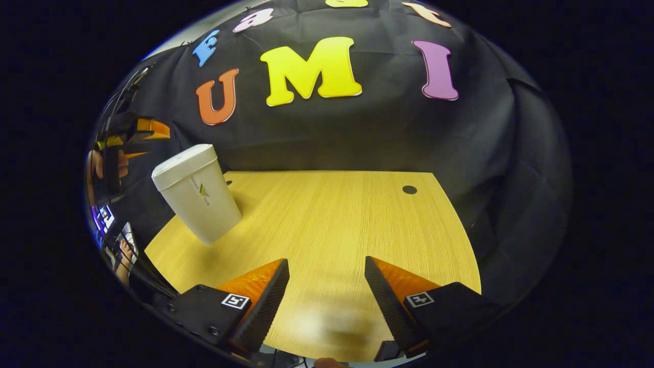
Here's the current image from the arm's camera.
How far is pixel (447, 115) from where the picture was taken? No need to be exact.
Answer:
401 millimetres
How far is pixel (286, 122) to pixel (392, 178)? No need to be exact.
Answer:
474 millimetres
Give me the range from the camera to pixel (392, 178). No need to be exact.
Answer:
598 millimetres
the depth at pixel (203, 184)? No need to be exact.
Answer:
339 millimetres
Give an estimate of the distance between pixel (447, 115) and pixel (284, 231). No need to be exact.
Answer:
692 millimetres
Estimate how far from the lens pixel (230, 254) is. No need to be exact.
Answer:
367 millimetres
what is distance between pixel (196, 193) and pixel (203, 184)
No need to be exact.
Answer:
34 millimetres
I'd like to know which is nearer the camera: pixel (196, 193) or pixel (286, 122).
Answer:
Pixel (196, 193)
